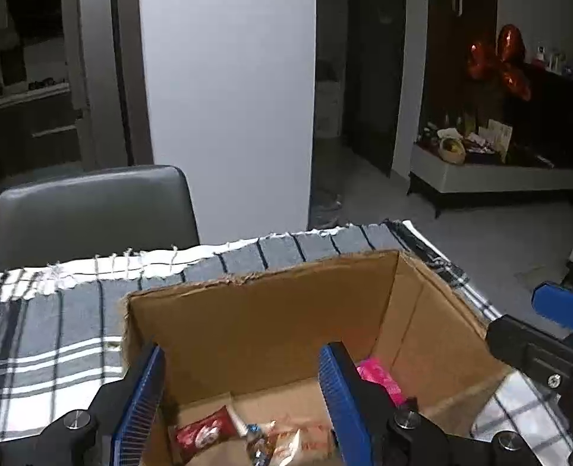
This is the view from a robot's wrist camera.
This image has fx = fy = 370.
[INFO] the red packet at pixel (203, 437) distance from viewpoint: 267 millimeters.
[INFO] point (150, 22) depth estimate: 975 millimeters.
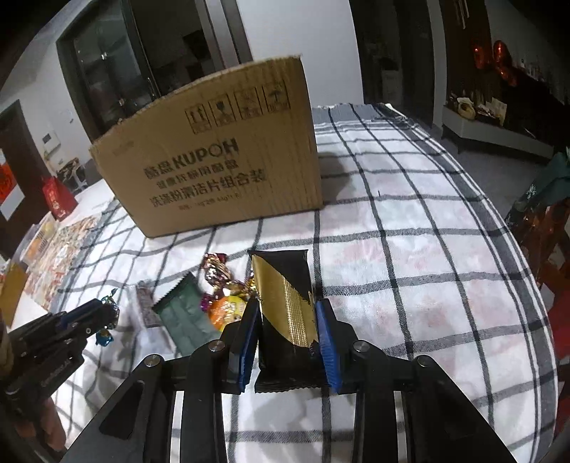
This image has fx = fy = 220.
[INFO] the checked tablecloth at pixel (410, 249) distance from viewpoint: 171 millimeters.
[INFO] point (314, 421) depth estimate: 104 millimeters.
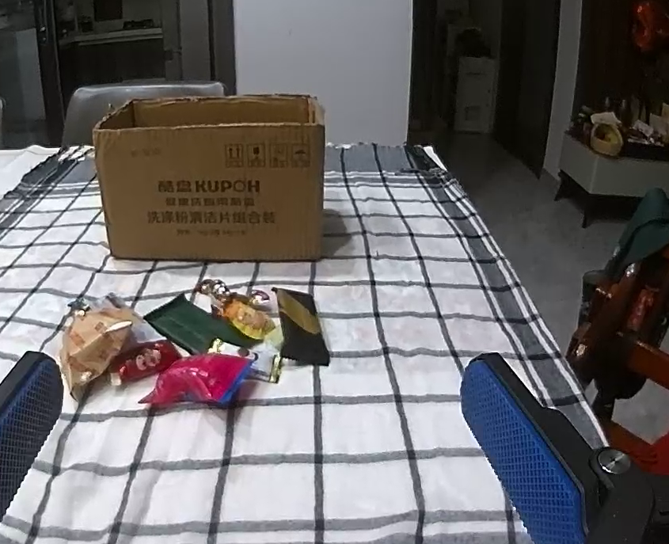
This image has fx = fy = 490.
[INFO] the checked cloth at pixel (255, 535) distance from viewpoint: 256 millimeters.
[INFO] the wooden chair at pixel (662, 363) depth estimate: 529 millimeters.
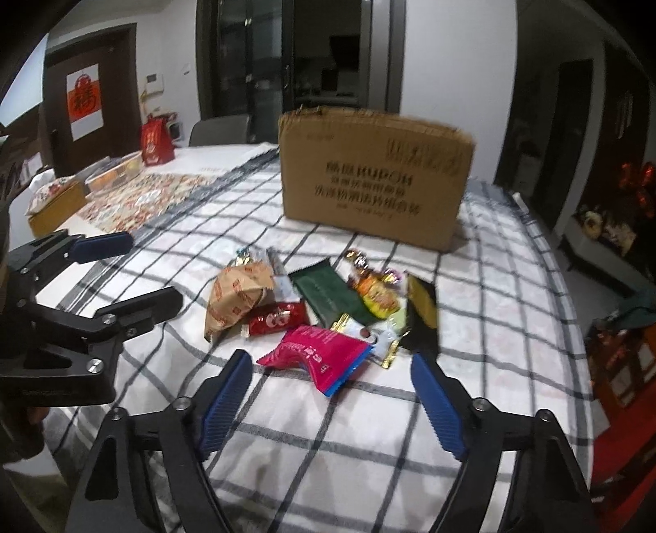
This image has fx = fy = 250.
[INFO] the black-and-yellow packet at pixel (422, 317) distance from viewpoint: 213 millimeters.
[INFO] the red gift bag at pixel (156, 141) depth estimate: 656 millimeters.
